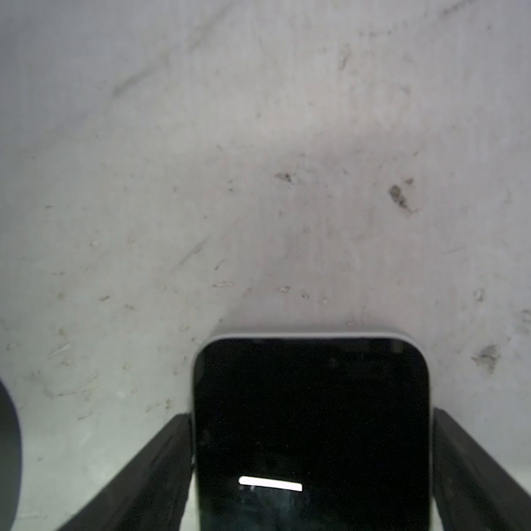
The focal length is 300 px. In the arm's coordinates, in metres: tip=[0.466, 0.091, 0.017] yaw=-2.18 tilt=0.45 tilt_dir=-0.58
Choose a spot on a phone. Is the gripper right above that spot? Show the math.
Phone: at (311, 436)
Spot straight below the gripper: (307, 429)
Error right in the picture ≈ 0.002 m
Error up in the picture ≈ 0.001 m
Picture right, in the arm's axes = (cos(yaw), sin(yaw)) = (cos(-2.18), sin(-2.18)) = (-0.572, -0.820)
Picture up, in the arm's axes = (-sin(yaw), cos(yaw)) = (0.820, -0.572)
Move = error right × picture right + error up × picture up = 0.002 × (-0.572, -0.820) + 0.001 × (0.820, -0.572) = (0.000, -0.002) m
New position = tip + move = (0.466, 0.091) + (0.000, -0.002) = (0.466, 0.089) m
Distance to move = √(0.000² + (-0.002)²) = 0.002 m
Lined up (within 0.02 m)? 0.002 < 0.02, so yes
